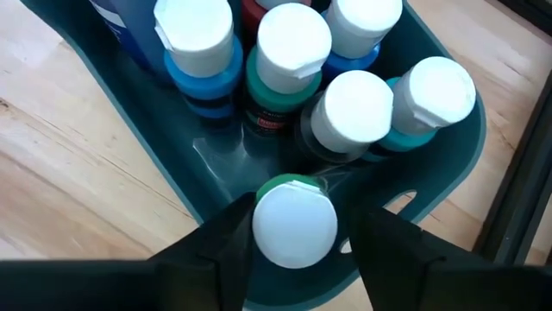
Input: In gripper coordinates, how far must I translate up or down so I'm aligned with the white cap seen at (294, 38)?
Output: The gripper should go 6 cm up.
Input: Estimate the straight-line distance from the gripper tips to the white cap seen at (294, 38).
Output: 6 cm, roughly.
